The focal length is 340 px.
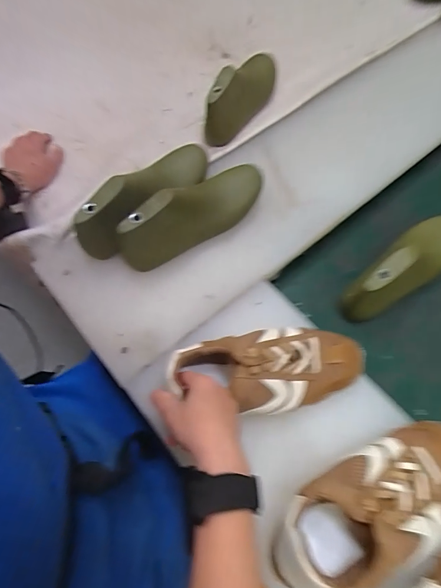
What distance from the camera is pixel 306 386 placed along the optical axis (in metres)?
0.406

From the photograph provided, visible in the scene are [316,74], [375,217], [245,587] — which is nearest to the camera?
[245,587]

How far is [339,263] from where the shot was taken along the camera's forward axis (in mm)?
561

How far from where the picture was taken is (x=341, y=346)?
0.423m

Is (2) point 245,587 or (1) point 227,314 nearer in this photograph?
(2) point 245,587

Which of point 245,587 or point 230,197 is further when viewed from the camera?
point 230,197

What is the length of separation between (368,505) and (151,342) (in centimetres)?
29.9

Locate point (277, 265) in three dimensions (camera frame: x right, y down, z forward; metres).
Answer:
(0.087, -0.044, 0.527)

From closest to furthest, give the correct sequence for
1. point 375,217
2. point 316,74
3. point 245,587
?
point 245,587, point 375,217, point 316,74

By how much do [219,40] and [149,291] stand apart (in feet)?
1.886

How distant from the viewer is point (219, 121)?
0.731 metres

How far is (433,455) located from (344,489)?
0.109 m

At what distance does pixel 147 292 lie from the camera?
1.610 ft

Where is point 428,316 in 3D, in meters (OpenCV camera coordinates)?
(0.317, 0.034, 0.524)

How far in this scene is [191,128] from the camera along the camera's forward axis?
0.662 meters

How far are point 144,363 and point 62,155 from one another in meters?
0.411

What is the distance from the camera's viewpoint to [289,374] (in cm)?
39.7

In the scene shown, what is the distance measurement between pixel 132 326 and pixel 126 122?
1.445 feet

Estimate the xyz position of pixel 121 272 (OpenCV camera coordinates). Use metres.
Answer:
(-0.146, -0.032, 0.503)

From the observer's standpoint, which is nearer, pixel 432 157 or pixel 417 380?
pixel 417 380

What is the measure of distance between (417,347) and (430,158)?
1.291 ft

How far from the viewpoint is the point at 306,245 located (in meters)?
0.560

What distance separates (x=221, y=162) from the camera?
60.6cm
